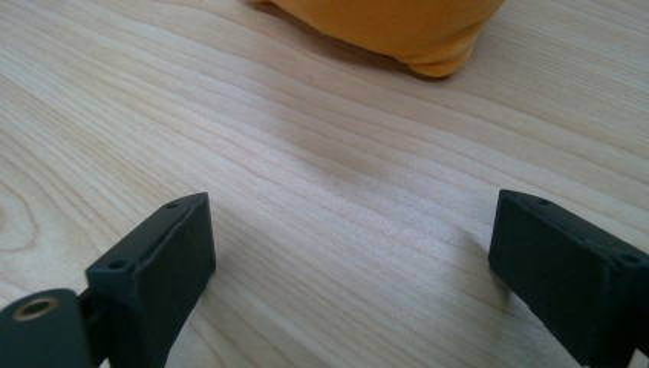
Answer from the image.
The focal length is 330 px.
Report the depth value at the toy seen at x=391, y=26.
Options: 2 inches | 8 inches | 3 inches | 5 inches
5 inches
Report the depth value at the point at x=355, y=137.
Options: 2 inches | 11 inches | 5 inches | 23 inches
5 inches
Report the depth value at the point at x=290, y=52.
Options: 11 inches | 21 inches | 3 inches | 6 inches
6 inches
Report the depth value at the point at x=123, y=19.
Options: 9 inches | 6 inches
6 inches
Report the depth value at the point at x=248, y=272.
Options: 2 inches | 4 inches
4 inches
